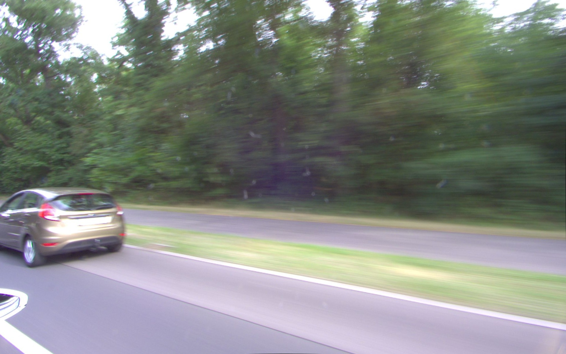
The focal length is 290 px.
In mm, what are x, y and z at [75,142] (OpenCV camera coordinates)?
(-18028, -3302, 25133)

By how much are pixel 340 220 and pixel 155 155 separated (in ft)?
44.4

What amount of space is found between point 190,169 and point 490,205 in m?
13.8

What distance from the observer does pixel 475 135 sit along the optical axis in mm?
10489

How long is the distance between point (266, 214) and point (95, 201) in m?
6.78

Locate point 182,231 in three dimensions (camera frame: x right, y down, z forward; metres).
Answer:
(-3.16, 1.46, 9.03)

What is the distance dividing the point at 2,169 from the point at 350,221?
36683mm

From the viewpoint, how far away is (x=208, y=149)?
15291 millimetres

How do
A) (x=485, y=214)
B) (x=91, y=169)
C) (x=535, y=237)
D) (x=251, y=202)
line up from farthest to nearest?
1. (x=91, y=169)
2. (x=251, y=202)
3. (x=485, y=214)
4. (x=535, y=237)

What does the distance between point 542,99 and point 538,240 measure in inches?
201

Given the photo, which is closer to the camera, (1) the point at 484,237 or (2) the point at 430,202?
(1) the point at 484,237

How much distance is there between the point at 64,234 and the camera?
4.92 metres

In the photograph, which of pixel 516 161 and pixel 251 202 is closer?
pixel 516 161

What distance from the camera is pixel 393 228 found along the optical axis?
347 inches

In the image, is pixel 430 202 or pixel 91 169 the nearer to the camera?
pixel 430 202

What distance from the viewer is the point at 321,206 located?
13543 millimetres

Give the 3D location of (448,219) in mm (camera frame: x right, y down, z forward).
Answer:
(5522, 1204, 9664)

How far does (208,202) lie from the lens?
52.2 ft

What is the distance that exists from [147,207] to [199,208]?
3.59 m

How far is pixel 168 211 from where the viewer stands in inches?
577

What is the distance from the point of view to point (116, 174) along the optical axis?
23.6m

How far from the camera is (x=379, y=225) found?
909cm

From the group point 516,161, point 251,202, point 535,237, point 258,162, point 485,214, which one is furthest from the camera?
point 258,162
